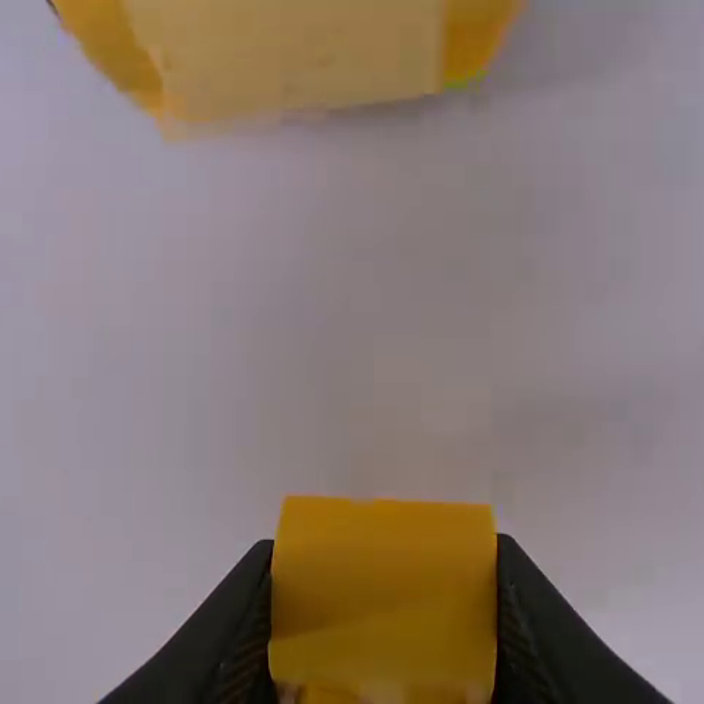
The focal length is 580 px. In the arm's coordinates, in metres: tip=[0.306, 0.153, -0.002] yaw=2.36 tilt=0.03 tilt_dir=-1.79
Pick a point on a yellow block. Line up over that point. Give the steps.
Yellow block: at (382, 552)
Spot straight below the gripper: (379, 569)
Gap right in the picture: about 0.000 m
Gap up in the picture: about 0.013 m
Picture right, in the arm's axes = (cos(yaw), sin(yaw)) = (cos(2.36), sin(2.36)) = (-0.710, 0.704)
Picture up, in the arm's axes = (-sin(yaw), cos(yaw)) = (-0.704, -0.710)
Move = gap right * picture right + gap up * picture up = 0.000 * (-0.710, 0.704) + 0.013 * (-0.704, -0.710) = (-0.009, -0.009) m
New position = tip + move = (0.306, 0.153) + (-0.009, -0.009) = (0.297, 0.144) m
Distance to move = sqrt((-0.009)^2 + (-0.009)^2) = 0.013 m
Lined up before the move (within 0.02 m)? 0.013 < 0.02, so yes
